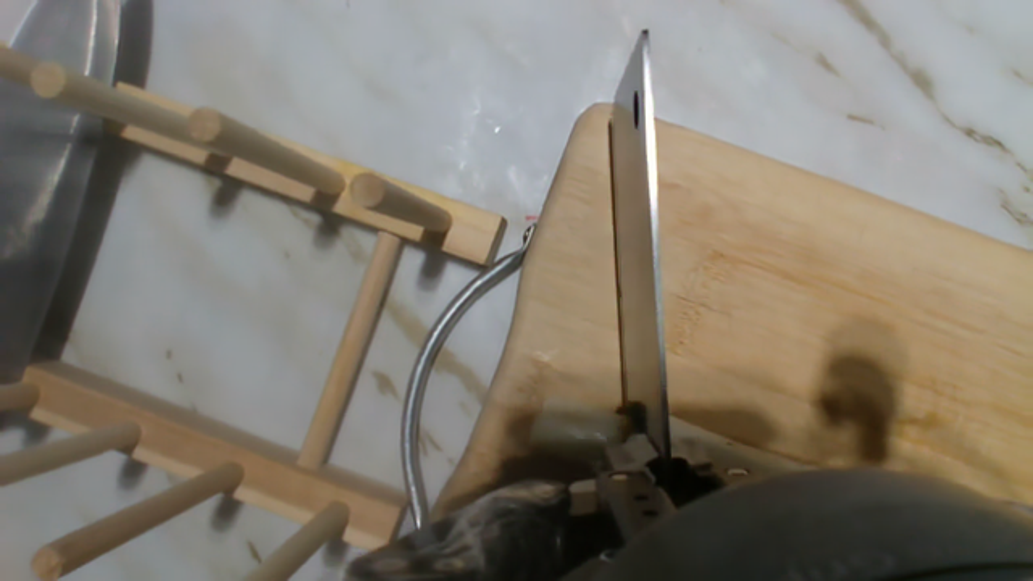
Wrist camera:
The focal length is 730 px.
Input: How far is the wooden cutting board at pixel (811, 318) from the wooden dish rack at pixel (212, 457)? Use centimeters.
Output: 22.7
